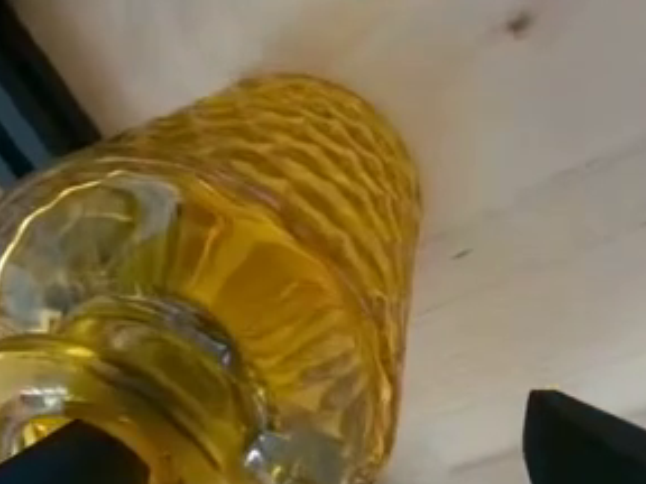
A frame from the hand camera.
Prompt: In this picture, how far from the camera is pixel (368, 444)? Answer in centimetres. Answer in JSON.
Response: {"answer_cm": 11.0}

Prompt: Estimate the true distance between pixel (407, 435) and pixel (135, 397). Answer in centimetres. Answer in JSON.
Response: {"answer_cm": 13.0}

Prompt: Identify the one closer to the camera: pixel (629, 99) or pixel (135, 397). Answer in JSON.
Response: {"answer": "pixel (135, 397)"}

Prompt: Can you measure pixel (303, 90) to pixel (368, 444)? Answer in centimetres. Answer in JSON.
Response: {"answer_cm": 7.6}

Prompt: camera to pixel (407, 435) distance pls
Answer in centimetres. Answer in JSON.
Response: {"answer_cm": 20.2}

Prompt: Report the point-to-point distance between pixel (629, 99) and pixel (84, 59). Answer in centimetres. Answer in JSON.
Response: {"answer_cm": 12.2}

